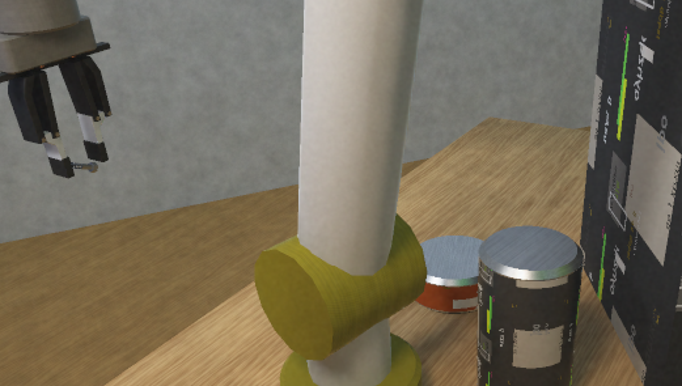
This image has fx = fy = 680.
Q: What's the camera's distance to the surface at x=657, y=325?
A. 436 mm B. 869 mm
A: A
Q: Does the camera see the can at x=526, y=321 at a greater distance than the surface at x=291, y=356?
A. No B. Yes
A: A
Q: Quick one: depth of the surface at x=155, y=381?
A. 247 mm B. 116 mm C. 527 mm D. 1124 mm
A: C
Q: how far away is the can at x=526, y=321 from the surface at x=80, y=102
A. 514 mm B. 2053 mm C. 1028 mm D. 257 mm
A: A
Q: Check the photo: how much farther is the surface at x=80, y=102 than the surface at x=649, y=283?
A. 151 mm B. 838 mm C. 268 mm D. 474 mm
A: C
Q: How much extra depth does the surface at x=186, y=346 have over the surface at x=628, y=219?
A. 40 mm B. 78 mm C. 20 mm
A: B
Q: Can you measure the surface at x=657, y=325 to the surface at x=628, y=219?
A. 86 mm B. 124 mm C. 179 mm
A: A
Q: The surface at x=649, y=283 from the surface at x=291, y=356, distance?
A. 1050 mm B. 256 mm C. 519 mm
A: B
